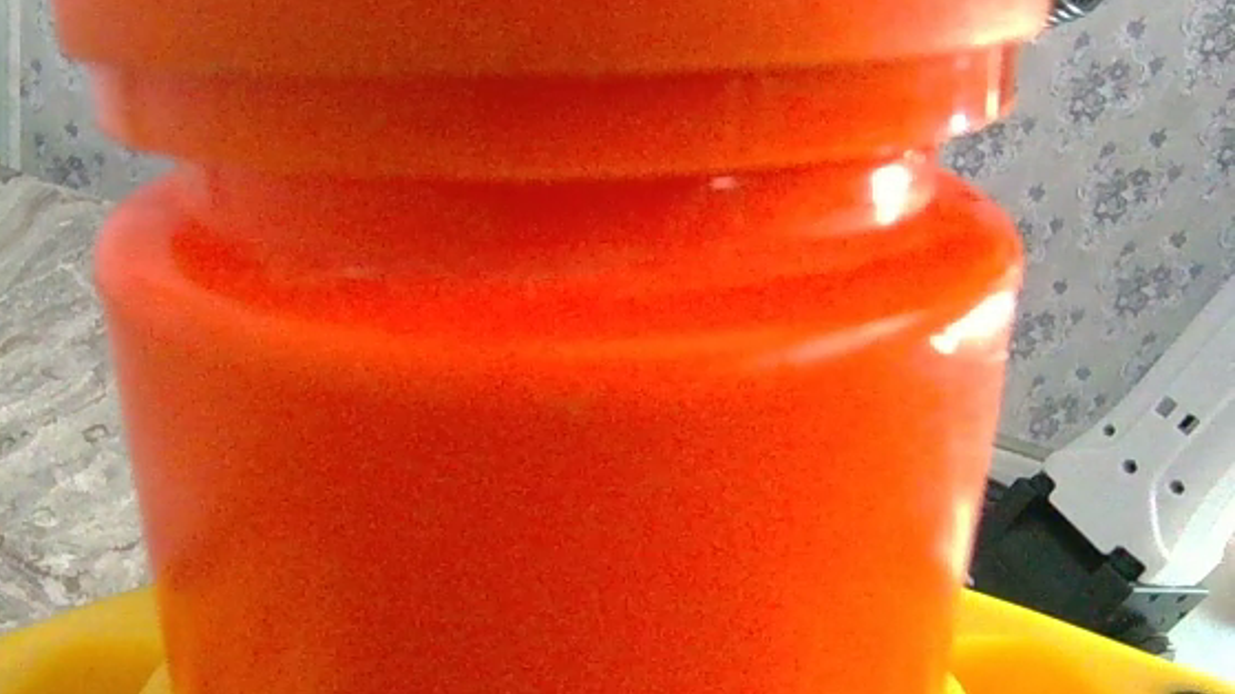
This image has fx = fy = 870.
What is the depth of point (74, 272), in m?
0.579
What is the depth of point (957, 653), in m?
0.070
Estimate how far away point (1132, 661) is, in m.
0.067
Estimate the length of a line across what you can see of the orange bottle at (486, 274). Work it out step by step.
Actual span: about 5.7 cm
Endpoints: (100, 274), (1017, 274)
Span in the image = 1017 - 100 = 917 px
